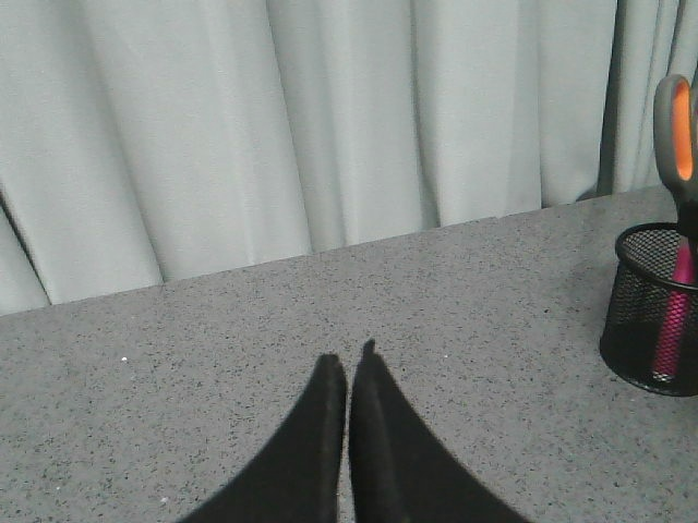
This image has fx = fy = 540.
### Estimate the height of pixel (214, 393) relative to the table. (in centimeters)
Its height is 0.0 cm.

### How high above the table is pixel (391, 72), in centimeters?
Its height is 17.8 cm.

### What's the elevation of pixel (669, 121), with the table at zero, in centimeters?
Its height is 19.3 cm.

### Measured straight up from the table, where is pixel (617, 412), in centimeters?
Its height is 0.0 cm.

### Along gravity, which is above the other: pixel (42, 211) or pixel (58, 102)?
It's pixel (58, 102).

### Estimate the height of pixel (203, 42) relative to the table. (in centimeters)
It's 22.4 cm up.

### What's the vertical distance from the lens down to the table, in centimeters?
It's 30.5 cm up.

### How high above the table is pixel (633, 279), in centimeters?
Its height is 8.5 cm.

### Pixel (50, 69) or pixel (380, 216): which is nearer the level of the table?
Pixel (380, 216) is lower.

